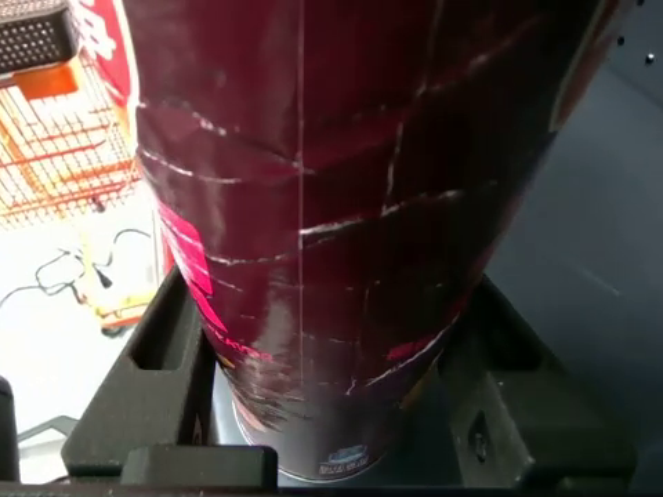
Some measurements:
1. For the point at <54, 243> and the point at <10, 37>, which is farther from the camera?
the point at <54, 243>
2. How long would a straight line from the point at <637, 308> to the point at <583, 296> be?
0.021 m
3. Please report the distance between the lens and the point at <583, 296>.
0.210 m
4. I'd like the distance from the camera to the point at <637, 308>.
0.205 m
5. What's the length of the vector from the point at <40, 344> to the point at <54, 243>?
0.348 m
